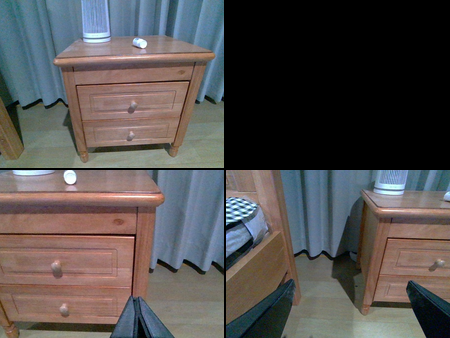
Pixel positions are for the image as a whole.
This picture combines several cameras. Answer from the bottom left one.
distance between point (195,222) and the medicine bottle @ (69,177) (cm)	65
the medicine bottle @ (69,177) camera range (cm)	47
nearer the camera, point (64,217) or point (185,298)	point (64,217)
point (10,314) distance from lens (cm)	61
